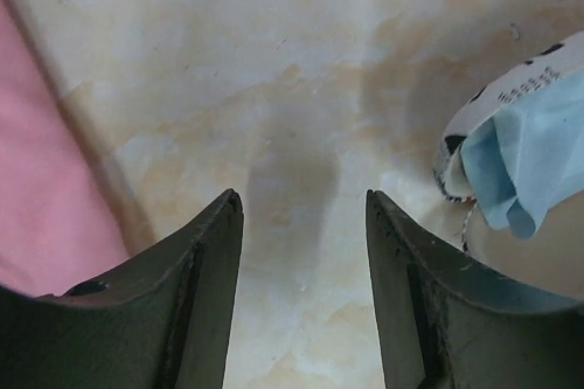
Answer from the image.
Prompt: What forward advance puts the fingertips level with the light-blue cloth at pixel column 569, row 134 (centimetres)?
Response: It's 2.1 cm.

Prompt: Sideways, where's the pink cloth at pixel column 16, row 214 compared to the fingertips (centimetres)?
Response: Roughly 8.8 cm left for the pink cloth at pixel column 16, row 214.

Prompt: Relative to my gripper, is the light-blue cloth at pixel column 569, row 134 on the left or the right?
Response: It's right for the light-blue cloth at pixel column 569, row 134.

